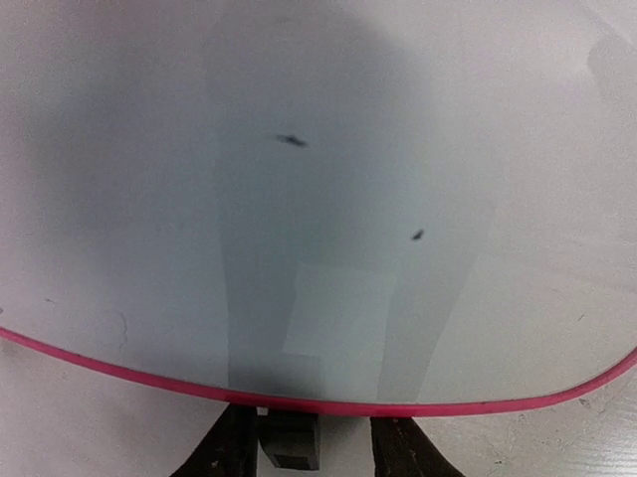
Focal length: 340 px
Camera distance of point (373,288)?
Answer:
around 8.1 centimetres
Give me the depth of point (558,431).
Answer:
around 9.0 centimetres
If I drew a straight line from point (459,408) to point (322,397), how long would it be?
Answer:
around 4.2 centimetres
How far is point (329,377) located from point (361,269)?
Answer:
around 3.2 centimetres
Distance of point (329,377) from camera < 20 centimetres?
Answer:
yes
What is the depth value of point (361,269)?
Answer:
around 8.0 centimetres
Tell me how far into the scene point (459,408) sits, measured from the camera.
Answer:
around 8.9 centimetres
